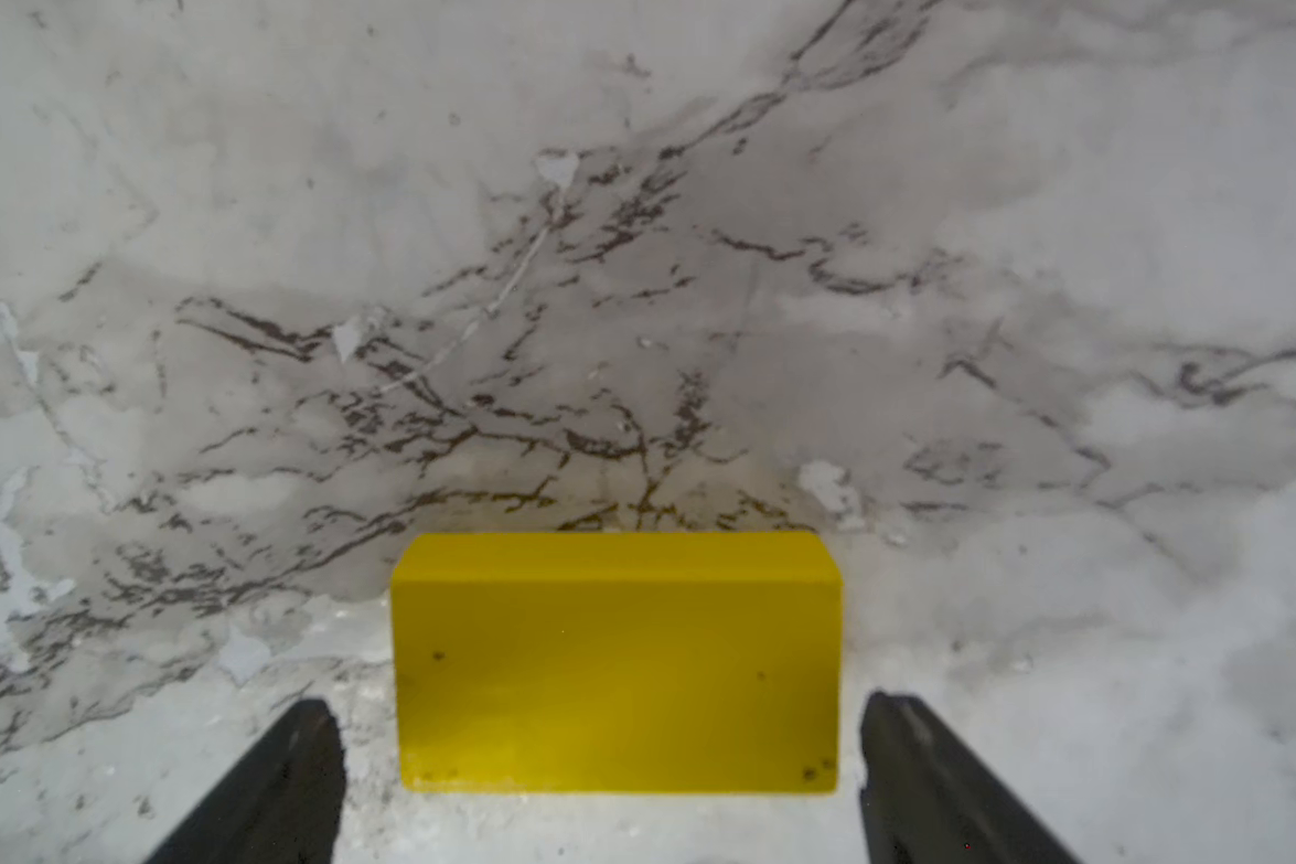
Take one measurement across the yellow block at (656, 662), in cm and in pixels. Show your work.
Physical size ~ 5.6 cm
Edge pixels: (395, 662), (839, 662)
Size in the image = 839 - 395 = 444 px
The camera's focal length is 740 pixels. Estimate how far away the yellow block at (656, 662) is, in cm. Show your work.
Depth = focal length * physical size / size in the image = 740 * 5.6 / 444 = 9.3 cm
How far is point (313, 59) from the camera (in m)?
0.106
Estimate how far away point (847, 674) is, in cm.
11.4
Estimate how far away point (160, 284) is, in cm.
11.1
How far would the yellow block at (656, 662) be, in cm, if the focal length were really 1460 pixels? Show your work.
Depth = focal length * physical size / size in the image = 1460 * 5.6 / 444 = 18.4 cm
